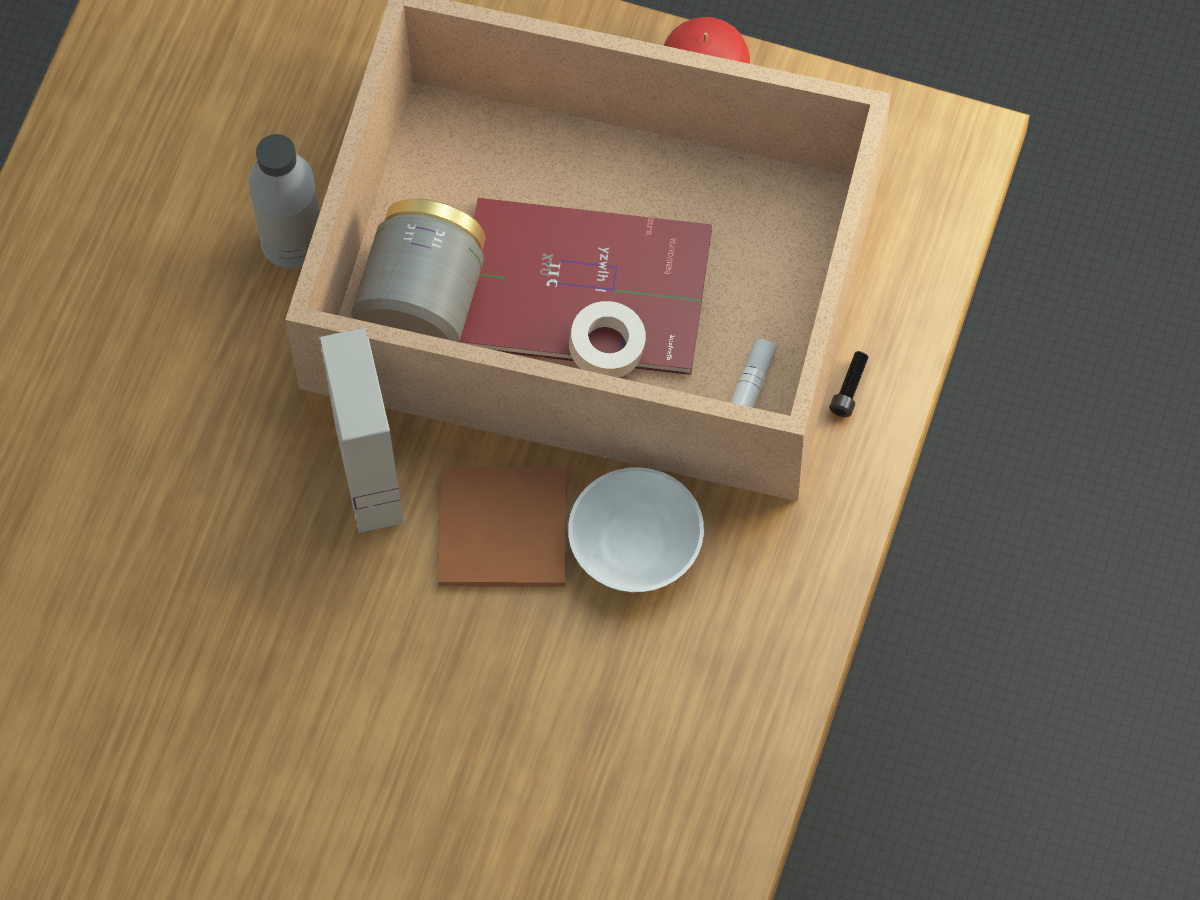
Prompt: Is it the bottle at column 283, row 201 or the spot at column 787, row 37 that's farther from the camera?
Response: the spot at column 787, row 37

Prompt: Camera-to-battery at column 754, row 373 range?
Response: 9.5 feet

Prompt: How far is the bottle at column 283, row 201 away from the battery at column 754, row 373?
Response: 1.3 feet

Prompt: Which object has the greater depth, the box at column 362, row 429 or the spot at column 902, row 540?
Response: the spot at column 902, row 540

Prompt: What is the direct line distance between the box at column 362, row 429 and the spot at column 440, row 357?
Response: 0.4 feet

